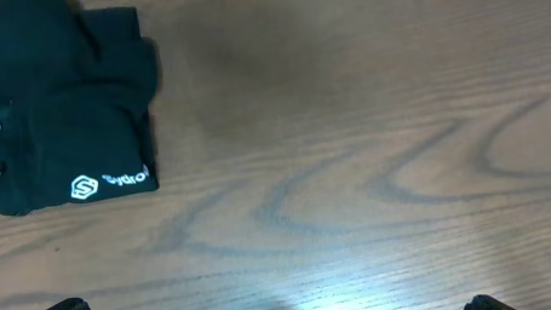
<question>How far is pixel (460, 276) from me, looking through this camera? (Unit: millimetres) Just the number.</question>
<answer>359</answer>
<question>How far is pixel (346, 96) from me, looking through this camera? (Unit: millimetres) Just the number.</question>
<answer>379</answer>
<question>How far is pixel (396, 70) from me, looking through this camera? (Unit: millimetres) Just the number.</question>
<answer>381</answer>
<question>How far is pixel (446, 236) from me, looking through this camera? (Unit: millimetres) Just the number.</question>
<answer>363</answer>
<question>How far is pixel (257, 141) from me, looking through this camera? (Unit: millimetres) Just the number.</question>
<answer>376</answer>
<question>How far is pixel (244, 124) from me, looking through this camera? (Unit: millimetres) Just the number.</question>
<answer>378</answer>
